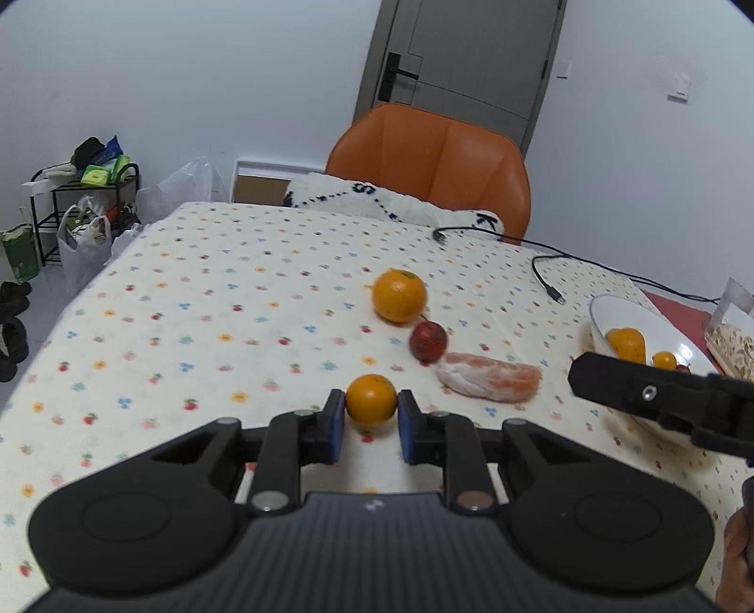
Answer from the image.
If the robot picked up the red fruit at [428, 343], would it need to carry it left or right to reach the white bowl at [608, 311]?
right

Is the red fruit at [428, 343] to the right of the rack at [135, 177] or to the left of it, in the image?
right

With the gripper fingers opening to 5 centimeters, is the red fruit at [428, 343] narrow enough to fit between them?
yes

